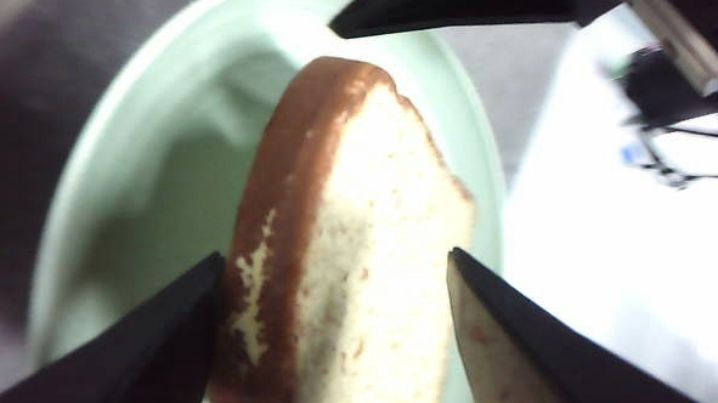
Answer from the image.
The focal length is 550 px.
Query: Keeping the bread at (355,210) where it is, which way must the plate at (150,189) be moved to reach it, right or left?
A: right B: left
Result: A: right
Query: Tell me whether the plate at (150,189) has to head closer to the camera or farther from the camera to reach the bread at (355,210).
A: farther B: closer
Result: B: closer
